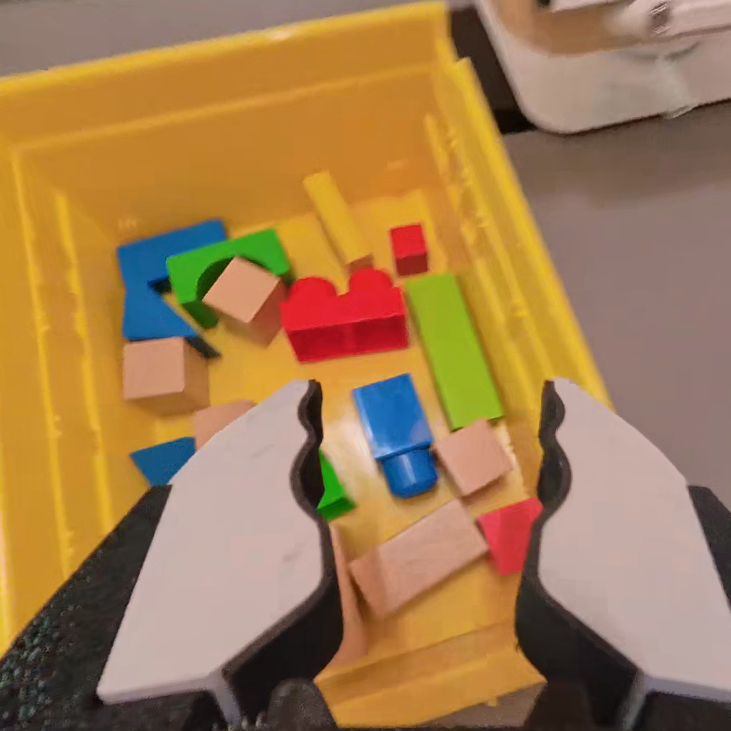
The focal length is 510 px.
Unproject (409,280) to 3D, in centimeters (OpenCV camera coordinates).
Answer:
(2.9, -4.5, 29.4)

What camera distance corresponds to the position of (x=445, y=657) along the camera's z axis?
20.9cm

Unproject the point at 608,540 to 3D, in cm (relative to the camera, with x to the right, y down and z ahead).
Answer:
(3.8, 2.7, 7.1)

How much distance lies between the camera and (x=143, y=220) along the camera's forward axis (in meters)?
0.315

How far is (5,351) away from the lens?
209mm

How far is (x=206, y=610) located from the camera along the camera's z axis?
0.068 m

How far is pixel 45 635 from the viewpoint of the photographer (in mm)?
68

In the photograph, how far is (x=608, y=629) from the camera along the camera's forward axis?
0.058 meters

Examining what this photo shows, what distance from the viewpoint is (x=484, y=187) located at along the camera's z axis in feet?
0.755

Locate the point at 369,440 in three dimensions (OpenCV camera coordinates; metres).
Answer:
(0.005, 0.038, 0.242)

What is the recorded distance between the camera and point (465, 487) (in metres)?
0.231

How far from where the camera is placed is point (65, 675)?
0.204ft
